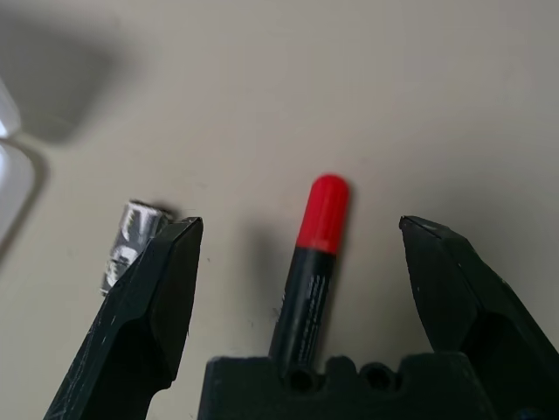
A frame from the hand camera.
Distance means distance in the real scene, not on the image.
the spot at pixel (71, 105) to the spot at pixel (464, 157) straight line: 193mm
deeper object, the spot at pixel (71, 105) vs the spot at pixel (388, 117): the spot at pixel (71, 105)
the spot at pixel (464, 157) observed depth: 145mm
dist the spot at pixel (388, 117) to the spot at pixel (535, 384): 115mm
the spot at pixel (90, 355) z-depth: 66mm
